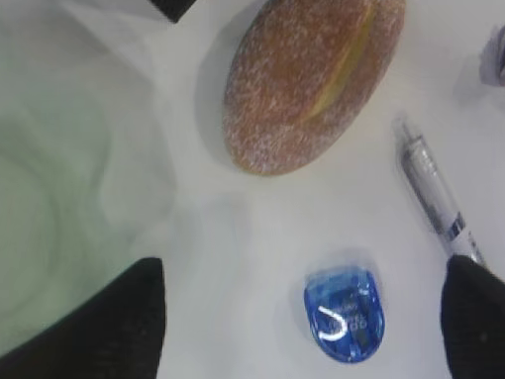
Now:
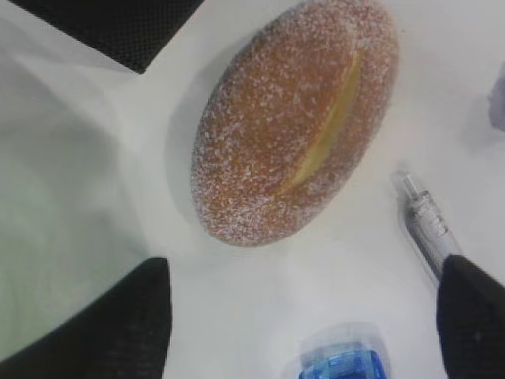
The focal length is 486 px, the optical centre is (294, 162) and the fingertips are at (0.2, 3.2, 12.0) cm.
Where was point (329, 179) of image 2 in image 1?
[342, 111]
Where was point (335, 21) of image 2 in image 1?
out of view
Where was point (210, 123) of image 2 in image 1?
[244, 59]
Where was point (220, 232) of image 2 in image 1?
[245, 158]
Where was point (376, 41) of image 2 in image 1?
out of view
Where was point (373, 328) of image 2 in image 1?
[369, 253]
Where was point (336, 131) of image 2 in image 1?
[349, 70]
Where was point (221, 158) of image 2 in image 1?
[252, 89]
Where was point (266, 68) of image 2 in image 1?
[294, 11]
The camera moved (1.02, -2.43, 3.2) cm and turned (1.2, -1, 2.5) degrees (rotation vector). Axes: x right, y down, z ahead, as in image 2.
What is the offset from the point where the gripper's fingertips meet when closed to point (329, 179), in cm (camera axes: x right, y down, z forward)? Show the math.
Match in image 1: (342, 111)
Lens distortion: small
Corrected for the turn = (342, 111) rotated by (-1.2, 1, -2.5) degrees = (348, 119)
Shift in y = 119 − 179 = -60 px
Pixels from centre = 119 − 162 = -43 px
Depth = (focal length × move down − pixels from centre × move ahead) / shift = (486 × (-2.43) − (-43) × 3.2) / (-60) = (-1180.98 − (-137.6)) / (-60) = -1043.38 / (-60) = 17.4 cm
Right of the camera = (x − centre x) × depth / focal length = (329 − 294) × 17.4 / 486 = 1.3 cm
Down from the camera = (y − centre y) × depth / focal length = (179 − 162) × 17.4 / 486 = 0.6 cm
Offset = (right, down, depth) − fingertips = (1.3, 0.6, 17.4) − (0.2, 3.2, 12.0) = (1.1, -2.6, 5.4) cm
Between the fingers? no
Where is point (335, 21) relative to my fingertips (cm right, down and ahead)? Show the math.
Match in image 1: out of view, so can't triangulate
Estimated depth ≈ 17.0 cm
Right of the camera = (x − centre x) × depth / focal length = (335 − 294) × 17.0 / 486 = 1.4 cm
Down from the camera = (y − centre y) × depth / focal length = (21 − 162) × 17.0 / 486 = -4.9 cm
Offset = (right, down, depth) − fingertips = (1.4, -4.9, 17.0) − (0.2, 3.2, 12.0) = (1.2, -8.1, 5.0) cm
Between the fingers? no
